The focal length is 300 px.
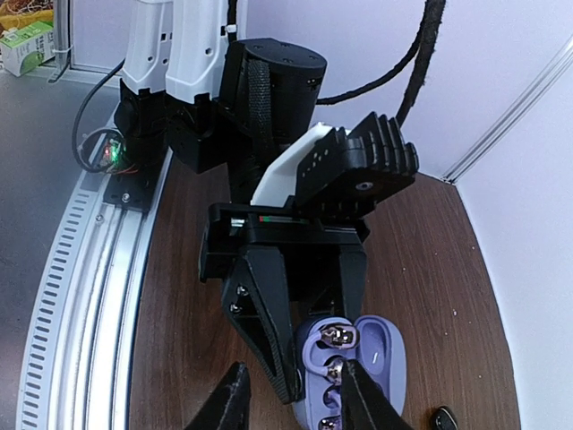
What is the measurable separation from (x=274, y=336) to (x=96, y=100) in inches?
21.11

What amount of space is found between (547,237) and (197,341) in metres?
0.706

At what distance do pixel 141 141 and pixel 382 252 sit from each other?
41.5cm

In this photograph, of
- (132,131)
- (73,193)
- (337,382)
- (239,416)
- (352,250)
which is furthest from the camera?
(73,193)

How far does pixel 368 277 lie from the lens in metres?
0.466

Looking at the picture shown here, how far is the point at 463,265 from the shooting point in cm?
58.4

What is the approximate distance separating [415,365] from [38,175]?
635 mm

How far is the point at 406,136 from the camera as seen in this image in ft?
2.315

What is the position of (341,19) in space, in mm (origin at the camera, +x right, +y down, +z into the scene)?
(90, -344, 459)

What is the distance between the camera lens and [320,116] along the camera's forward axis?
2.111 ft

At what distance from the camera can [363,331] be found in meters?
0.133

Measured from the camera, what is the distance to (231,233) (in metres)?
0.162

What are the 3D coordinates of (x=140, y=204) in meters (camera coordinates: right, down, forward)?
(-0.204, -0.012, 0.378)

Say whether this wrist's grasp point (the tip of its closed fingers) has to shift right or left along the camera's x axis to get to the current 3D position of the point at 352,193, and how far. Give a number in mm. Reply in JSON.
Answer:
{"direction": "right", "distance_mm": 23}

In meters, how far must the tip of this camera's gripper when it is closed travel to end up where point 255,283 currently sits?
0.056

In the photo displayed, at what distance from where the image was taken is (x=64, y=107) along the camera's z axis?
408mm

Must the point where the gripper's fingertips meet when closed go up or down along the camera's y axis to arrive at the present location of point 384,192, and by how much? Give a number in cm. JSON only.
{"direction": "up", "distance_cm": 6.3}

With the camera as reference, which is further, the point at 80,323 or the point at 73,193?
the point at 73,193

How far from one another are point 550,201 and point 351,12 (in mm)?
581

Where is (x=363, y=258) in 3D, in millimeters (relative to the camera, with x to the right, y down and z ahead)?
(41, 26, 169)

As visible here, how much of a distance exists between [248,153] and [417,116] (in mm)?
573

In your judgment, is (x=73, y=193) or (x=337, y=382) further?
(x=73, y=193)

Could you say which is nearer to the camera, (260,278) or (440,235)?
(260,278)

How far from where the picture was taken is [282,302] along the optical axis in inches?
5.53

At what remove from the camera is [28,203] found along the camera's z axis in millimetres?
306

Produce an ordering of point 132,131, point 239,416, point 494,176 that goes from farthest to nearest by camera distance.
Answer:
1. point 494,176
2. point 132,131
3. point 239,416

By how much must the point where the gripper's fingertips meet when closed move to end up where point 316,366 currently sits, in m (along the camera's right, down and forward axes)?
(0.010, 0.014, 0.031)
